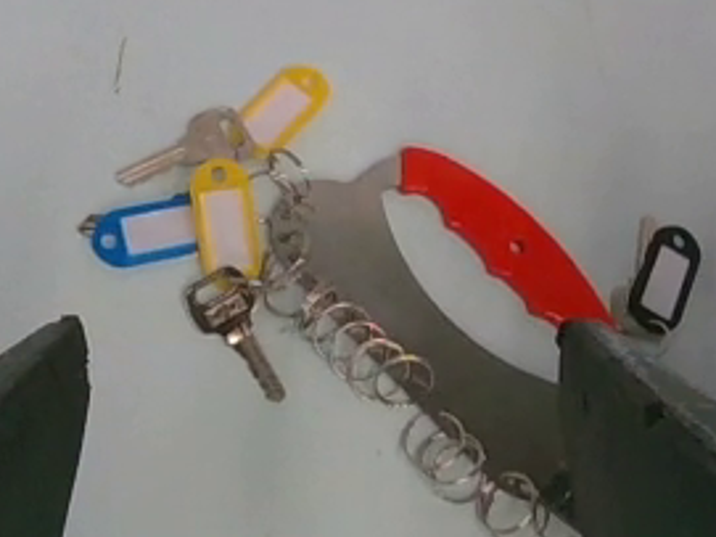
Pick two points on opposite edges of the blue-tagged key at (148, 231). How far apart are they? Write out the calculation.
Physical size ≈ 3.9 cm
Endpoints: (91, 243), (195, 222)
Size in the image = √((195 - 91)² + (243 - 222)²) = 106 px
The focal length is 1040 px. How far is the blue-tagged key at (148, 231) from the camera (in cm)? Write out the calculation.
Distance = focal length · physical size / size in the image = 1040 · 3.9 / 106 = 38.3 cm
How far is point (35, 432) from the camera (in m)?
0.123
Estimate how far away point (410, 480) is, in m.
0.370
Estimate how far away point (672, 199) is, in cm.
43.3
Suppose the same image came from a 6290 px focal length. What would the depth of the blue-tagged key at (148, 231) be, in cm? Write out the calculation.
Distance = focal length · physical size / size in the image = 6290 · 3.9 / 106 = 231.4 cm
